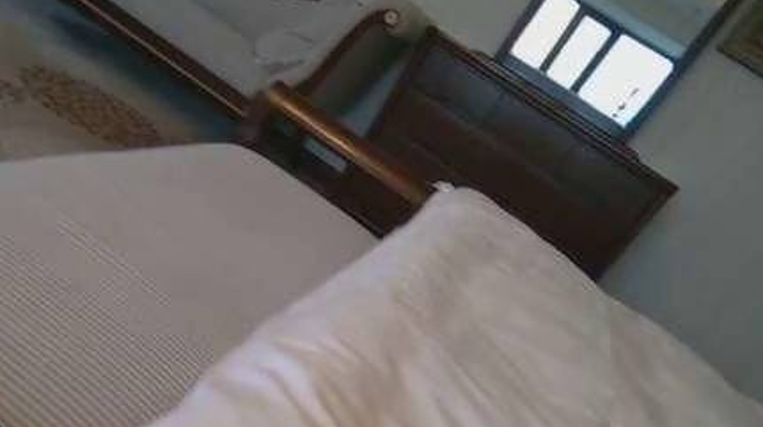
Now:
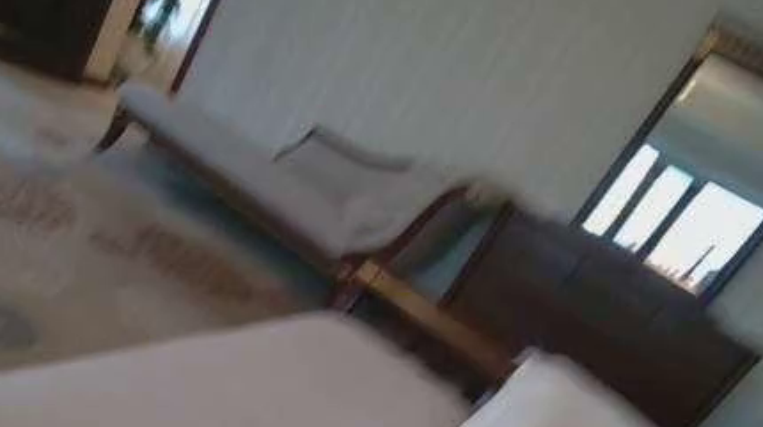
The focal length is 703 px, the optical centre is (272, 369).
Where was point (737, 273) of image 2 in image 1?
[657, 106]
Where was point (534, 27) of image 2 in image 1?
out of view
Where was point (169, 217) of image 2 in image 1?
[61, 55]
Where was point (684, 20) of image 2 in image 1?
out of view
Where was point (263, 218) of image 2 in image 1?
[166, 54]
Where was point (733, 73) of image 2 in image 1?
out of view
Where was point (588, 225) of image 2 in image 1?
[511, 58]
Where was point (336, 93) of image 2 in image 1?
out of view
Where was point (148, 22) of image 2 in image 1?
out of view
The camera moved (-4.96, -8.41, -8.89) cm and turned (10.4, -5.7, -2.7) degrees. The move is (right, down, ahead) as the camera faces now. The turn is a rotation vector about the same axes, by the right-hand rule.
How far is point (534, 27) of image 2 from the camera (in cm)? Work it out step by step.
Match in image 1: out of view, so can't triangulate
Depth ~ 322.0 cm
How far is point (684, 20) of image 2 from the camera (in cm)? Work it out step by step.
Match in image 1: out of view, so can't triangulate
Depth ~ 295.9 cm
